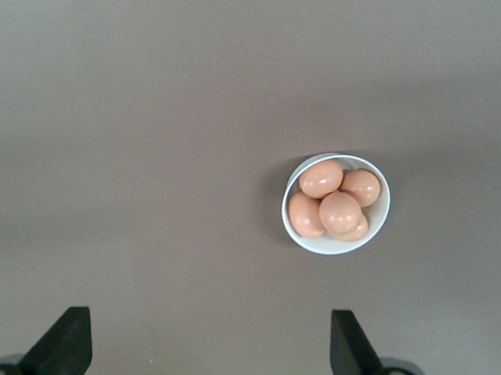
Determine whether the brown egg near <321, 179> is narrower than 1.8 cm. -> No.
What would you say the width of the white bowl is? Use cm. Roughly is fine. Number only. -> 12
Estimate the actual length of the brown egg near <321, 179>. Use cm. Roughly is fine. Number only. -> 5
